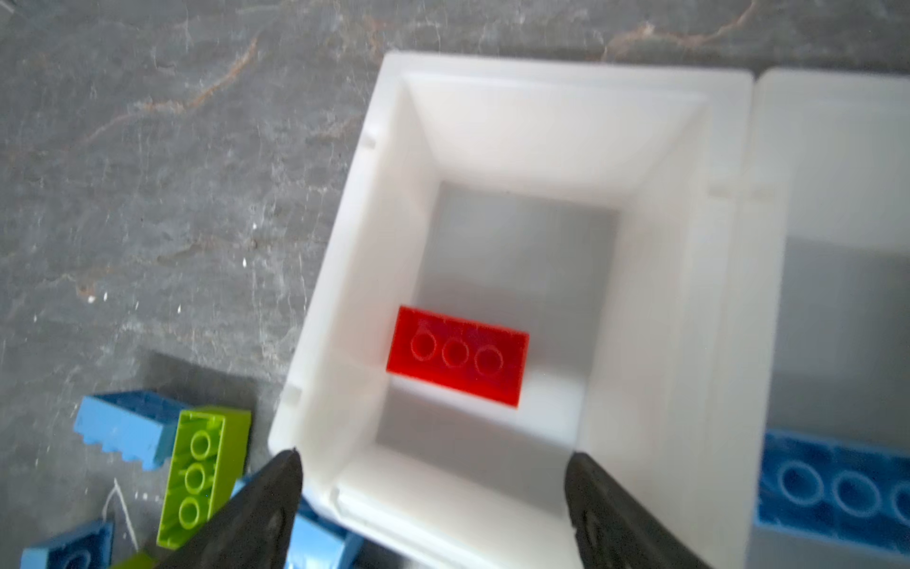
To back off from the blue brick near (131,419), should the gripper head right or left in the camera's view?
right
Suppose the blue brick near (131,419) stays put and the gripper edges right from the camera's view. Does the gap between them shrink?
no
